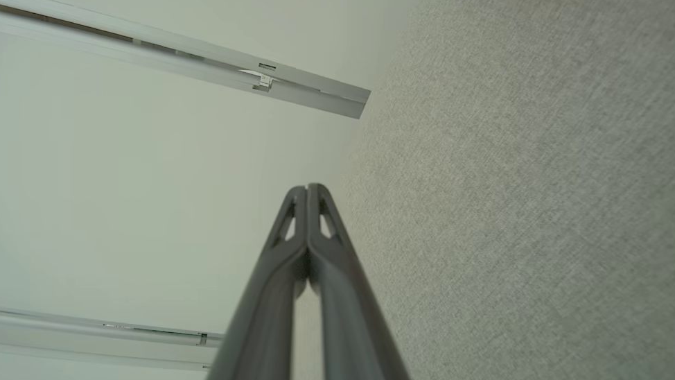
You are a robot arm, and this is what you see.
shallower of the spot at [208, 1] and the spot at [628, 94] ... spot at [628, 94]
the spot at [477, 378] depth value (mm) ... 199
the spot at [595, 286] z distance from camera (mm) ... 153
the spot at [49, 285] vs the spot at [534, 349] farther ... spot at [49, 285]
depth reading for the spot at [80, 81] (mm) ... 638
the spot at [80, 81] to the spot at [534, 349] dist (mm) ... 840
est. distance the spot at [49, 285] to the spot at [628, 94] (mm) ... 1400
